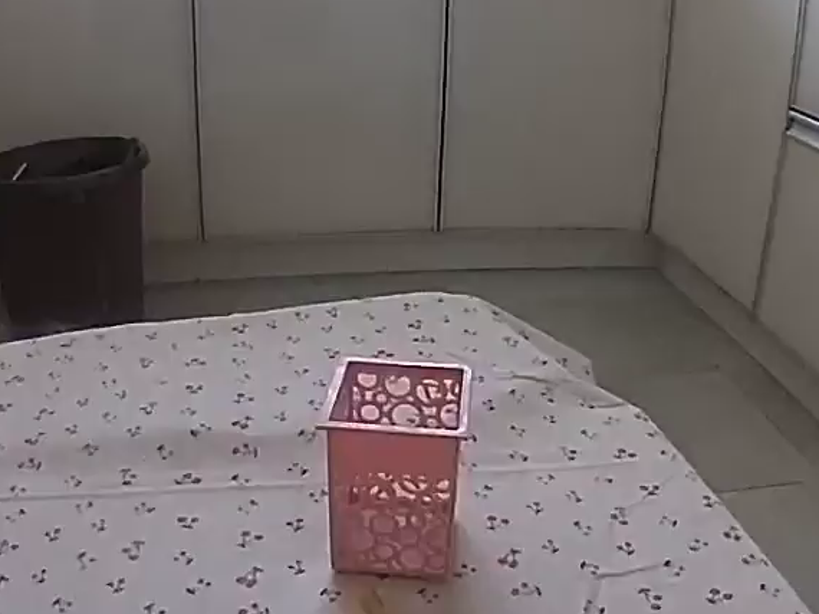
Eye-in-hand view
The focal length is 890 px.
(1) Measured from the dark waste bin at (61,203), is the pink perforated holder at (395,430) up or down in the camera frame?
Solution: Down
(2) Relative to the dark waste bin at (61,203), tell me if the pink perforated holder at (395,430) is right or left in the image.
Solution: Right
(3) Does moving the dark waste bin at (61,203) to where the pink perforated holder at (395,430) is mean moving it farther from the camera or closer to the camera?
Solution: Closer
